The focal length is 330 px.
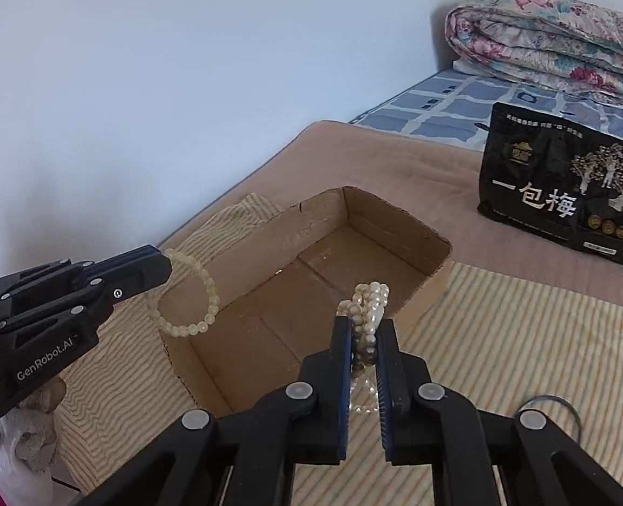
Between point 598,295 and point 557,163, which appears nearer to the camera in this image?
point 598,295

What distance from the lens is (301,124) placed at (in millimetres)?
648

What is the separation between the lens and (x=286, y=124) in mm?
619

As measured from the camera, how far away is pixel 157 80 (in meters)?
0.399

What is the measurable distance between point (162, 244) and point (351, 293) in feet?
1.104

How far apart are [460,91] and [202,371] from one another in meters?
0.920

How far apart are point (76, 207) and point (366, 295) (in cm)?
43.6

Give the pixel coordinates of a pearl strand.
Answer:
(369, 301)

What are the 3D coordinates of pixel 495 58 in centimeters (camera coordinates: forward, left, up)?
(80.5, -56.5, 62.0)

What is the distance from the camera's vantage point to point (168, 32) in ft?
1.223

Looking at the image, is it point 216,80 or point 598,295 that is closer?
point 598,295

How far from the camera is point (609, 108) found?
62.2 cm

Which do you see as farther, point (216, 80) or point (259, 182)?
point (259, 182)

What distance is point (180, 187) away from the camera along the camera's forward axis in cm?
50.3

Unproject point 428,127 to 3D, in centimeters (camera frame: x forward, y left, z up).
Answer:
(63.1, -24.0, 26.2)

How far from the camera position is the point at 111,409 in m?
0.296

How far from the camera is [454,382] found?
25.1cm

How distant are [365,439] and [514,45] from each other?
1.106 m
